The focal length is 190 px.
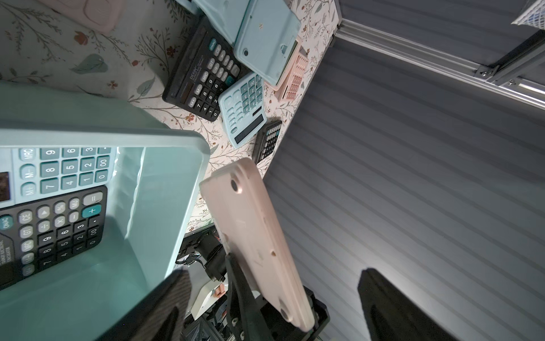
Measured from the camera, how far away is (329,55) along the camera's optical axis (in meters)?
0.705

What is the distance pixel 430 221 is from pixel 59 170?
0.839 metres

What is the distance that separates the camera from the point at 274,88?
0.442 metres

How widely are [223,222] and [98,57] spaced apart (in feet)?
0.759

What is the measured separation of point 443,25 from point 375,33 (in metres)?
0.193

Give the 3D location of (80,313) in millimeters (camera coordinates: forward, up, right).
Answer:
(244, -172, -246)

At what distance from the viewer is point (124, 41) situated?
0.747 ft

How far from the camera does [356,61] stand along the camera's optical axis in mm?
665

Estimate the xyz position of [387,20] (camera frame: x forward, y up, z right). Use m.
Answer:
(0.537, 0.396, 0.326)

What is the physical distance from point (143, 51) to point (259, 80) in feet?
0.687

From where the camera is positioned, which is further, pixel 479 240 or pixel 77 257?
pixel 479 240

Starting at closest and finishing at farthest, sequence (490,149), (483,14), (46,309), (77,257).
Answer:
(46,309)
(77,257)
(483,14)
(490,149)

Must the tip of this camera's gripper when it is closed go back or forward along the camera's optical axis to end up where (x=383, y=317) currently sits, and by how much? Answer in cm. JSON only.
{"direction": "back", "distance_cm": 1.8}

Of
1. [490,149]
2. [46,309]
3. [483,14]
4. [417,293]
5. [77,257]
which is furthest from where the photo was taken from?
[417,293]

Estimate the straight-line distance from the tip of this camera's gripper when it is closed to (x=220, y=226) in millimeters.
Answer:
86

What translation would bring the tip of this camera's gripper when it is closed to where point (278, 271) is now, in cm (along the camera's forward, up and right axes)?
(3.1, -1.2, 0.4)

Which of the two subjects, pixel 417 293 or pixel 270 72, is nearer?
pixel 270 72

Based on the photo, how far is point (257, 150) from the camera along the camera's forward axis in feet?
1.865

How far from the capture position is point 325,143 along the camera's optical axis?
72.4 cm

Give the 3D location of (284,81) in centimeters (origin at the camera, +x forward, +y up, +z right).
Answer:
(46.7, 20.3, 3.2)

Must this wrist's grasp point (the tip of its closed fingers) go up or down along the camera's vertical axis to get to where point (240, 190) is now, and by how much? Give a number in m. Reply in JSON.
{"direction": "up", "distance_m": 0.038}

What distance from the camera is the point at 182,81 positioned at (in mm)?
276

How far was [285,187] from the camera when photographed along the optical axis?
0.808m

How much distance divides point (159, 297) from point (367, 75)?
769 mm

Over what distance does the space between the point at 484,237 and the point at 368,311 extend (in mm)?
723

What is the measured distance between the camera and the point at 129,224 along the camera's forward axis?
12.41 inches

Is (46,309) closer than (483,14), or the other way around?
(46,309)
